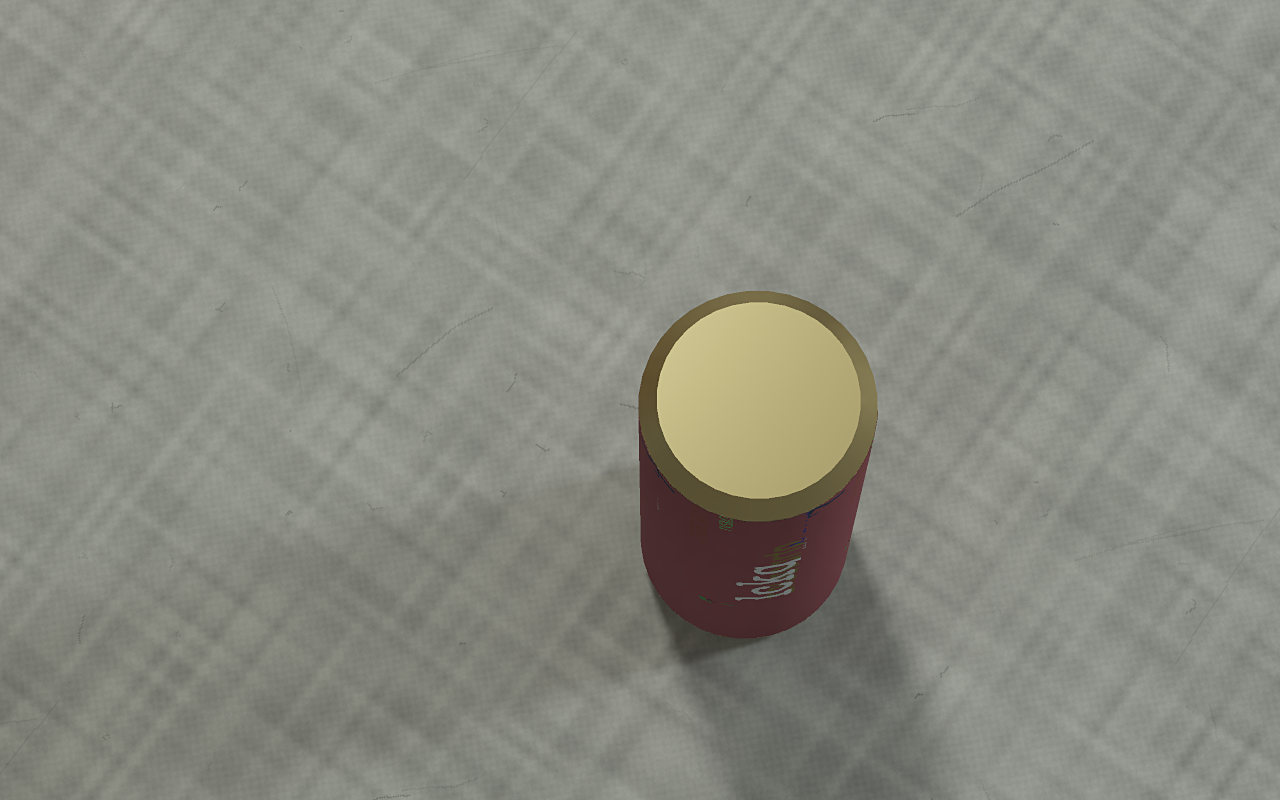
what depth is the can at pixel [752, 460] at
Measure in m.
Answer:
About 0.752 meters.
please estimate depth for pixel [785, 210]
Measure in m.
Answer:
About 0.909 meters.
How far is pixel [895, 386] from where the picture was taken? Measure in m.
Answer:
About 0.896 meters.
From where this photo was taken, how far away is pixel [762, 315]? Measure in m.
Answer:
About 0.761 meters.
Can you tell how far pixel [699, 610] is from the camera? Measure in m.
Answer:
About 0.853 meters.
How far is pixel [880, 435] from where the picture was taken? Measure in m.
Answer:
About 0.892 meters.
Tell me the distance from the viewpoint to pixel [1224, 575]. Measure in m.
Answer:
About 0.881 meters.
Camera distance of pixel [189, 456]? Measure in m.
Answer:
About 0.891 meters.
